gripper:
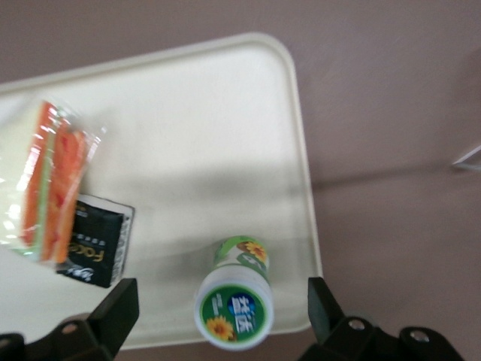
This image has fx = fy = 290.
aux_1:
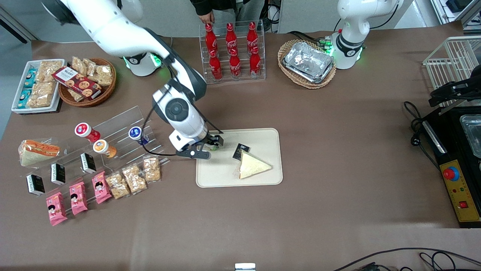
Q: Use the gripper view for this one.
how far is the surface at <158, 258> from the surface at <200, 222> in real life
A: 5.8 centimetres
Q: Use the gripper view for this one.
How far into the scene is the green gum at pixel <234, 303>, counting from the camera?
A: 18.8 centimetres
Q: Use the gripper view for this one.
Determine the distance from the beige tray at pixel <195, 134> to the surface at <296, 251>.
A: 14.1 centimetres
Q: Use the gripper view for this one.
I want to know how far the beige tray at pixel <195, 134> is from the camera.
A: 25.9 centimetres
